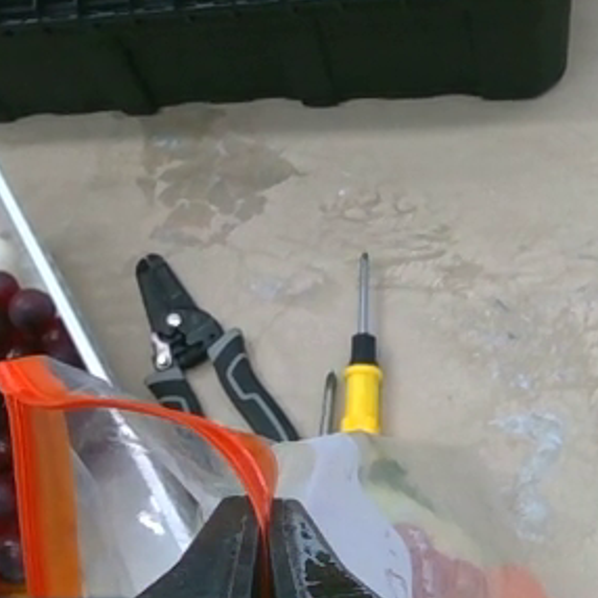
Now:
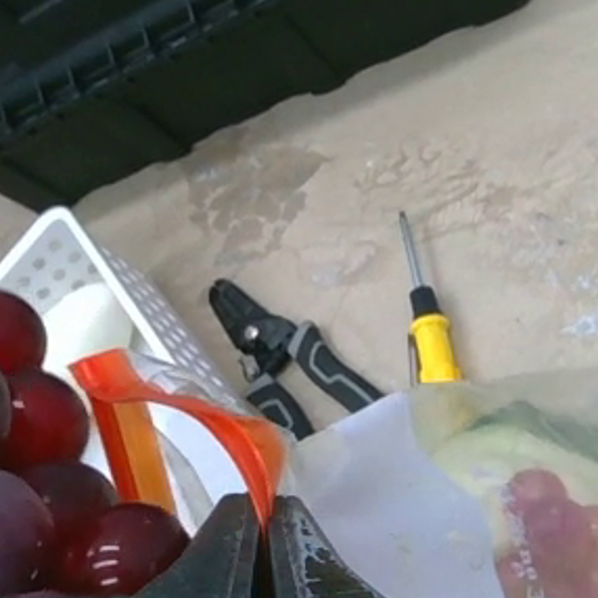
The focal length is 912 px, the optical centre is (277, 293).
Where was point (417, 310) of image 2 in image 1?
[355, 355]
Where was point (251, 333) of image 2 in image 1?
[173, 321]
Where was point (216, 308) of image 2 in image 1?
[141, 282]
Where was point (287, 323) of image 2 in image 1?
[213, 322]
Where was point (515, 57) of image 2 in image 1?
[514, 143]
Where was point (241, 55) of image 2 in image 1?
[255, 40]
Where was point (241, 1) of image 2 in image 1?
out of view
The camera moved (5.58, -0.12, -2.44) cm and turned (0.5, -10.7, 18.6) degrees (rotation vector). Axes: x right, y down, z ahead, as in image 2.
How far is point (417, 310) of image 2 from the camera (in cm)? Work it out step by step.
Same point in image 1: (355, 355)
Lens distortion: small
Without the rotation = (355, 355) rotated by (-0.5, 10.7, -18.6) degrees = (546, 308)
Shift in x = 546 - 417 = 129 px
Pixels from centre = 546 - 277 = 269 px
Depth = (focal length * move right - pixels from centre * move ahead) / shift = (912 * 5.58 - 269 * (-2.44)) / 129 = (5088.96 - (-656.36)) / 129 = 5745.32 / 129 = 44.5 cm
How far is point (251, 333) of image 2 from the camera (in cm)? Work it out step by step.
Same point in image 1: (173, 321)
Lens distortion: small
Without the rotation = (173, 321) rotated by (-0.5, 10.7, -18.6) degrees = (357, 333)
Shift in x = 357 - 251 = 106 px
Pixels from centre = 357 - 277 = 80 px
Depth = (focal length * move right - pixels from centre * move ahead) / shift = (912 * 5.58 - 80 * (-2.44)) / 106 = (5088.96 - (-195.2)) / 106 = 5284.16 / 106 = 49.9 cm
